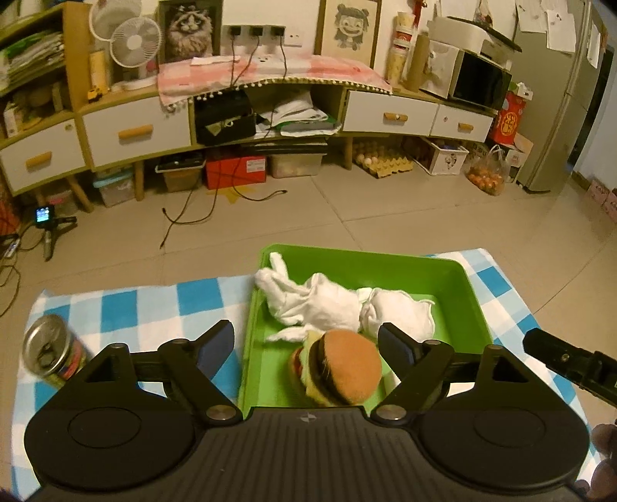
Could you tell me how far apart the surface at (96, 214) and the surface at (286, 205) really are, in meters? Number only. 0.736
Point to the plush hamburger. (341, 367)
Camera-to-surface at (503, 187) range, in meters? Number only. 1.403
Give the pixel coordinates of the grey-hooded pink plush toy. not found
